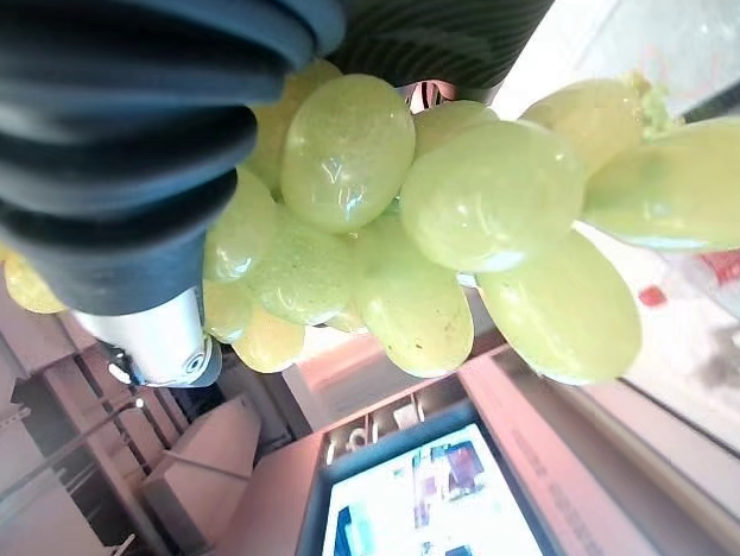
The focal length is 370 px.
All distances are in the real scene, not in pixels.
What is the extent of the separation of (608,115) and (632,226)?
0.022 m

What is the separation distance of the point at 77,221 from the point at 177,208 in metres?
0.012

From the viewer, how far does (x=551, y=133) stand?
0.212ft

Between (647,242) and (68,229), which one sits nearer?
(68,229)

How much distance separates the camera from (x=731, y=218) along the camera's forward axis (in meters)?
0.064

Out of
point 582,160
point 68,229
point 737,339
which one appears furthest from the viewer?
point 737,339

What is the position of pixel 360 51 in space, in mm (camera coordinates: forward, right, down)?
(71, -2, -41)

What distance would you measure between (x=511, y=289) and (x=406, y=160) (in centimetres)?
3.2

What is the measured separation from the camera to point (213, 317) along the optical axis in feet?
0.295

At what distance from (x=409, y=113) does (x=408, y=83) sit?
10mm

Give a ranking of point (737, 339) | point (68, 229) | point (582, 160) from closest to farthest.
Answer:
point (68, 229)
point (582, 160)
point (737, 339)

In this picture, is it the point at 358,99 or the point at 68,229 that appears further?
the point at 358,99

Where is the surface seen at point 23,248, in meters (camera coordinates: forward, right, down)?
(0.045, -0.044, -0.004)

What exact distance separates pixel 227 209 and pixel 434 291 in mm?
46

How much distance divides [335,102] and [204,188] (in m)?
0.030

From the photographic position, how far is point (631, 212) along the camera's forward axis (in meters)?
0.071

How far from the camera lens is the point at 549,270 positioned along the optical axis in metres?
0.071

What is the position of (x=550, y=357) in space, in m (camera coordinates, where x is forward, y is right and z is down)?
(0.074, 0.035, 0.016)

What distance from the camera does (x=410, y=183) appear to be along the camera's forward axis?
0.074m

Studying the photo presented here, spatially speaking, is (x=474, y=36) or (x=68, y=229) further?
(x=474, y=36)

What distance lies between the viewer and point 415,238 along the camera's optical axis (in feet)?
0.241

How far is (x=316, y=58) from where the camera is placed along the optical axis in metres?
0.067

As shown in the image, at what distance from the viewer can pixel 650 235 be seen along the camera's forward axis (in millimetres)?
71
